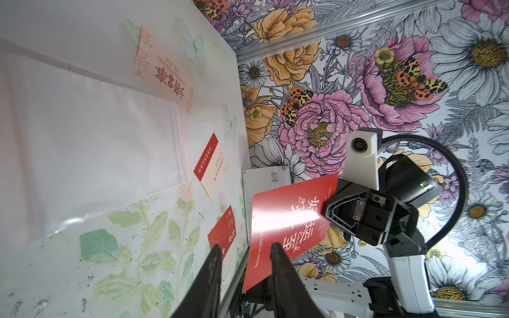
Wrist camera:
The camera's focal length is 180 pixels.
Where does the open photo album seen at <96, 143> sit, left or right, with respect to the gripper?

Left, as far as I can tell.

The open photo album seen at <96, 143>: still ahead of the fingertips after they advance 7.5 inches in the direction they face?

no

